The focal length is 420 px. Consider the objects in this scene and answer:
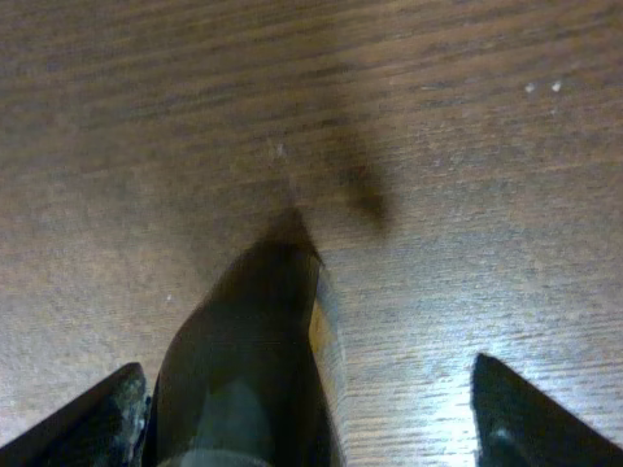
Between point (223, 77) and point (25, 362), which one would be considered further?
point (25, 362)

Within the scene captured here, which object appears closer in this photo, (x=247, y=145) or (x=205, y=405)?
(x=205, y=405)

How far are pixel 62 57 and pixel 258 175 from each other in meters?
0.068

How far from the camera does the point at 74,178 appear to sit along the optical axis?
0.130 metres

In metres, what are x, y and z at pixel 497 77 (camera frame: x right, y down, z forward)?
(0.051, -0.043, 0.116)

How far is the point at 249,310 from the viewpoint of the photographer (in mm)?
85

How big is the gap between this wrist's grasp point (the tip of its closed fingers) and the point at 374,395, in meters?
0.057

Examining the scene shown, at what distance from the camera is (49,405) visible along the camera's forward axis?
0.151 metres

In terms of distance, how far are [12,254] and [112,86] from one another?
0.068m

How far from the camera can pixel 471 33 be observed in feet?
0.373

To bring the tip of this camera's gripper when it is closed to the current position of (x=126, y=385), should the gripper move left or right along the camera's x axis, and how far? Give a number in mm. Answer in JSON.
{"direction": "left", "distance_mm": 33}

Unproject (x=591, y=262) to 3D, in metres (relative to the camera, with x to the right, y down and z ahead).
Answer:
(0.083, 0.009, 0.127)

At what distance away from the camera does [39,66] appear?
0.399 ft

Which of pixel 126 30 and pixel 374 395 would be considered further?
pixel 374 395

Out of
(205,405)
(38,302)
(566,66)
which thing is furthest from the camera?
(38,302)

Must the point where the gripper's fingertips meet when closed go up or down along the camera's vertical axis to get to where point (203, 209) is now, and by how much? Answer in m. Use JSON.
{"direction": "up", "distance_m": 0.042}

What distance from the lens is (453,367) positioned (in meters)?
0.138

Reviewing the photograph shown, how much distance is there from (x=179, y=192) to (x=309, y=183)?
0.040 metres

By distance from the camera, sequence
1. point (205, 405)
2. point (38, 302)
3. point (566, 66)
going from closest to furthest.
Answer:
point (205, 405), point (566, 66), point (38, 302)

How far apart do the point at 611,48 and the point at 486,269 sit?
67 millimetres

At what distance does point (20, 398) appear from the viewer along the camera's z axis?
151mm

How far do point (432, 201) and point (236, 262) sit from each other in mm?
61

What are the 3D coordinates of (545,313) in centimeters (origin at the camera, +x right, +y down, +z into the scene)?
(7.2, 2.4, 13.2)

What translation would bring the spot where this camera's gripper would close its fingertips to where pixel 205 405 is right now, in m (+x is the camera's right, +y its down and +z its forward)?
(-0.012, -0.007, -0.029)

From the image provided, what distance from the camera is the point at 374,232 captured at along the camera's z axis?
5.06 inches

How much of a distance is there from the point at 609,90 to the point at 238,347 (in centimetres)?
11.8

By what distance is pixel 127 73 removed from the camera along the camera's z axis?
121 millimetres
